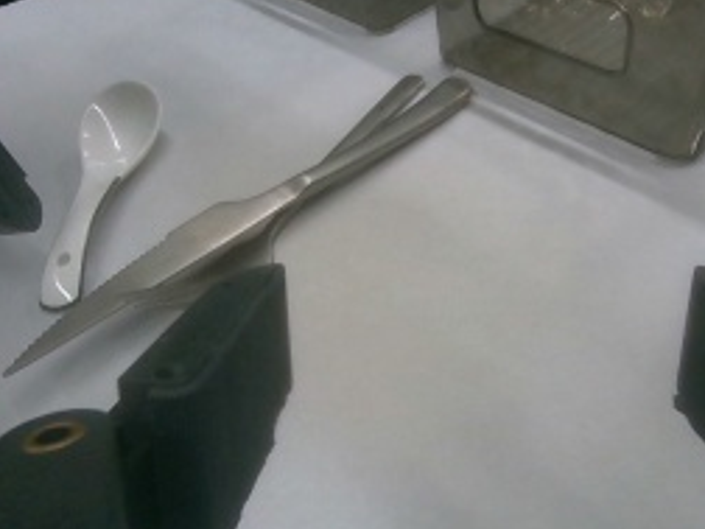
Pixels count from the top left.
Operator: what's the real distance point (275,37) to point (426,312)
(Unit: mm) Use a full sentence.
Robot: A string stretched from point (275,37) to point (426,312) would measure 238 mm.
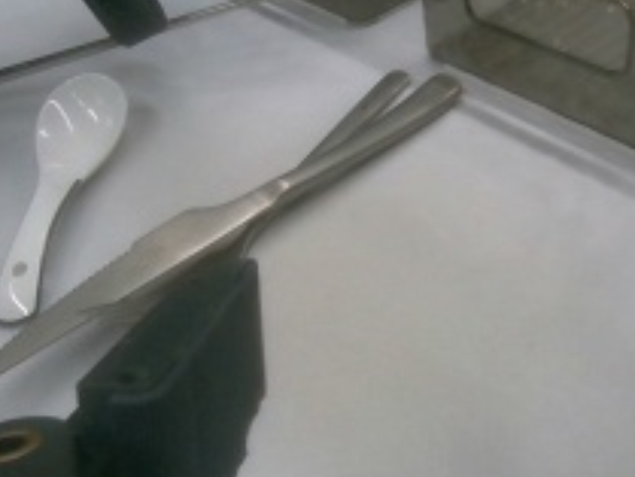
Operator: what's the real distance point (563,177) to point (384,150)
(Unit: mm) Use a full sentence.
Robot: A string stretched from point (563,177) to point (384,150) would measure 78 mm.
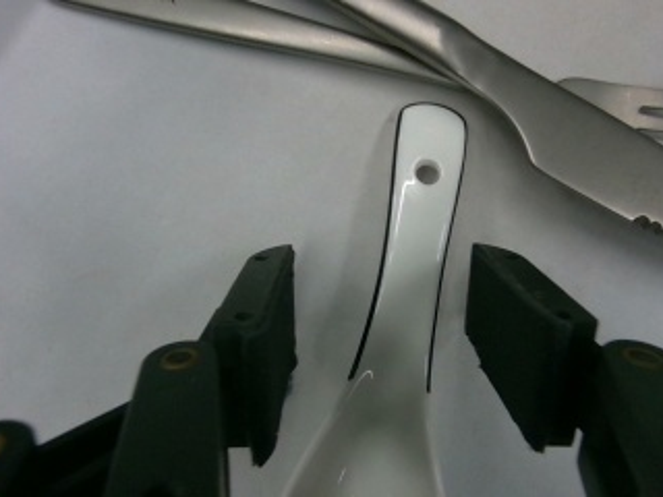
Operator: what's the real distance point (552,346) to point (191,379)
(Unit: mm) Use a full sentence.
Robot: A string stretched from point (552,346) to point (191,379) would measure 53 mm.
